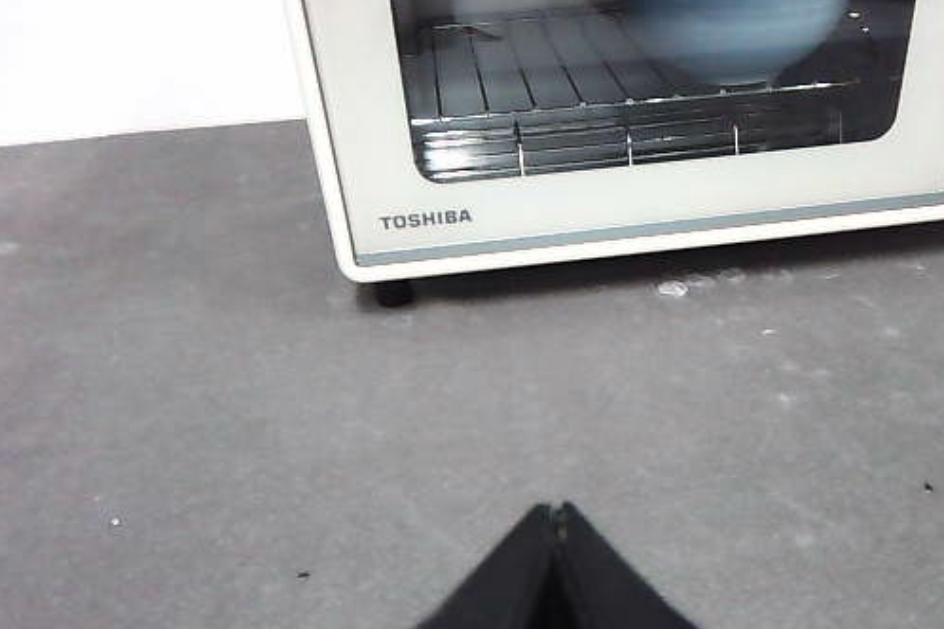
To point right at the bowl at pixel x=732, y=12, I need to shift 0.073 m right and 0.080 m up.
In the tool frame, the oven at pixel x=689, y=186 is offset from the fingertips by 0.062 m right, 0.006 m up and 0.296 m forward.
The bowl at pixel x=732, y=12 lies ahead of the gripper tips, along the gripper axis, by 0.280 m.
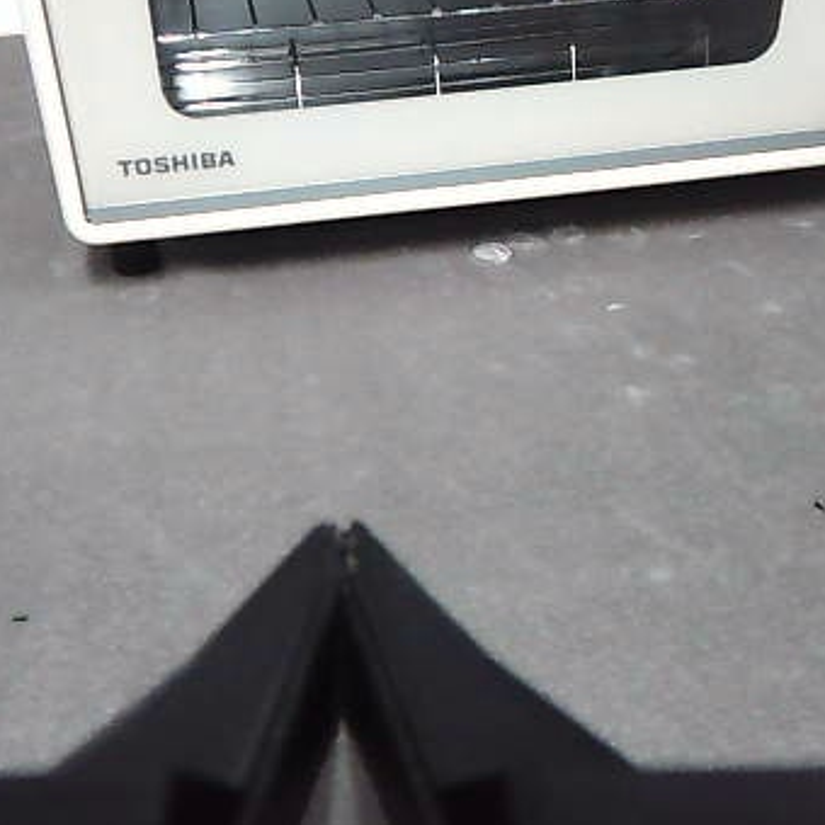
To point right at the oven at pixel x=491, y=115, I need to shift 0.054 m right and 0.007 m up.
The oven at pixel x=491, y=115 lies ahead of the gripper tips, along the gripper axis, by 0.295 m.
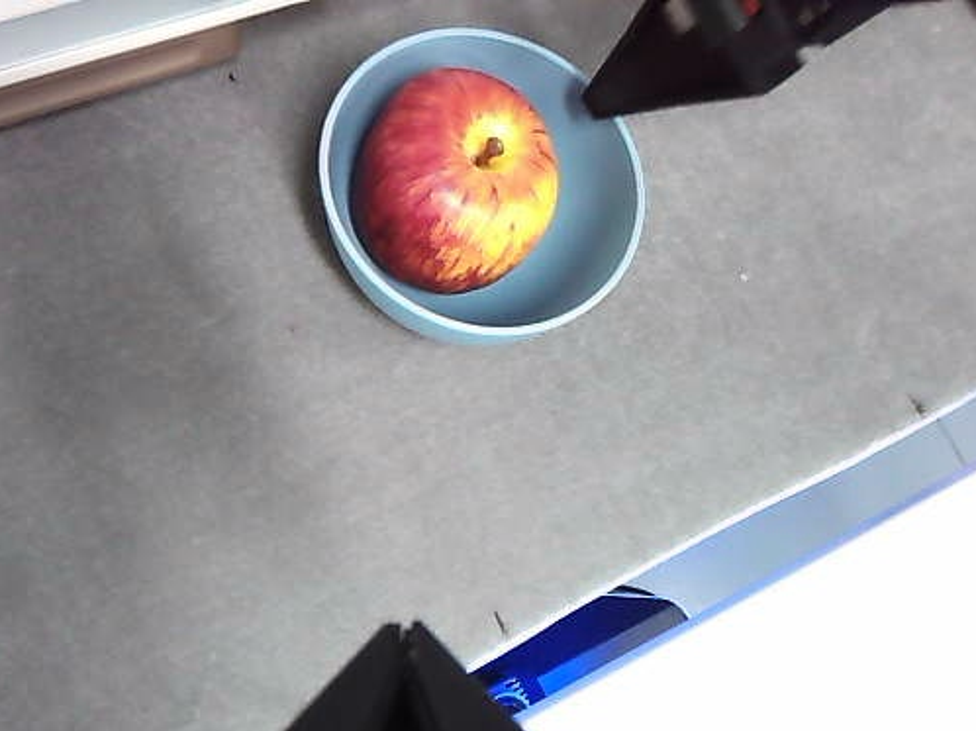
To point right at the bowl at pixel x=594, y=224, I need to shift 0.071 m right and 0.041 m up.
The bowl at pixel x=594, y=224 lies ahead of the gripper tips, along the gripper axis, by 0.242 m.
